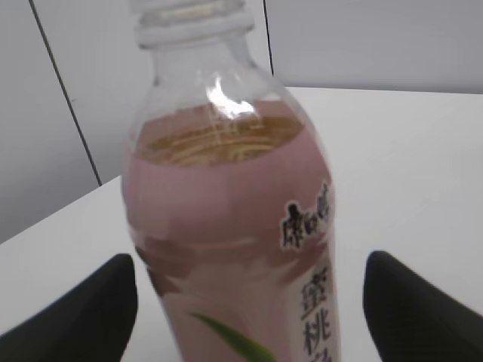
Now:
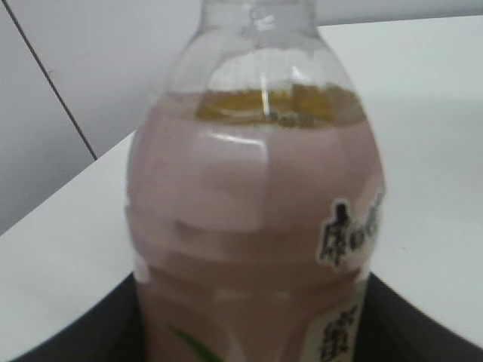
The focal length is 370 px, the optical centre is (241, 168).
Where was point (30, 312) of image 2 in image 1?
[16, 309]
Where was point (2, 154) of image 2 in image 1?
[16, 162]
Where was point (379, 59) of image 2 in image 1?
[382, 114]
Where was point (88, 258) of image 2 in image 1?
[81, 265]
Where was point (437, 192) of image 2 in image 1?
[423, 237]
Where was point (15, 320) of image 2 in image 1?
[1, 315]
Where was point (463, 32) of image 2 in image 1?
[462, 97]
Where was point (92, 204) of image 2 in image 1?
[92, 216]
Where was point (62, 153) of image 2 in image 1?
[72, 169]
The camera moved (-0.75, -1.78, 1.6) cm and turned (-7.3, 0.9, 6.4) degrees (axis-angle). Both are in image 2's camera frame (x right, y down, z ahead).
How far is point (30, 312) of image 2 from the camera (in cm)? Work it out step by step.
In image 1: (16, 309)
Lens distortion: small
With the camera's turn undone = (16, 309) rotated by (7.3, -0.9, -6.4) degrees = (32, 282)
Shift in y = 282 - 312 = -30 px
Pixels from centre = 282 - 168 = 114 px
Depth = (focal length × move down - pixels from centre × move ahead) / shift = (370 × (-1.78) - 114 × 1.6) / (-30) = (-658.6 - 182.4) / (-30) = -841 / (-30) = 28.0 cm
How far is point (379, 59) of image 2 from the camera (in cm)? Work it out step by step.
In image 1: (382, 114)
Lens distortion: small
With the camera's turn undone = (382, 114) rotated by (7.3, -0.9, -6.4) degrees = (370, 50)
Shift in x = 370 - 379 = -9 px, too small to triangulate
Estimated depth ≈ 49.0 cm
